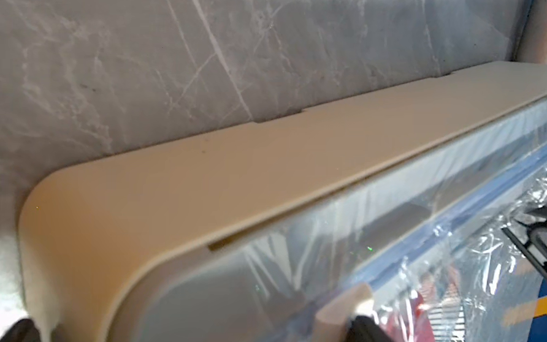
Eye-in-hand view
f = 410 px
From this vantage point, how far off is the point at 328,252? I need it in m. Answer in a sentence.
The point at 328,252 lies at roughly 0.112 m from the camera.
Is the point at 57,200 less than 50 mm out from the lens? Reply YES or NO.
NO
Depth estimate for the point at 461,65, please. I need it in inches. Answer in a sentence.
The distance from the camera to the point at 461,65 is 12.0 in.
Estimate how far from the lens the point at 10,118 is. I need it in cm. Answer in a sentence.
Measured from the camera, the point at 10,118 is 9.8 cm away.
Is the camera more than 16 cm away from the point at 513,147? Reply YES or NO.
YES
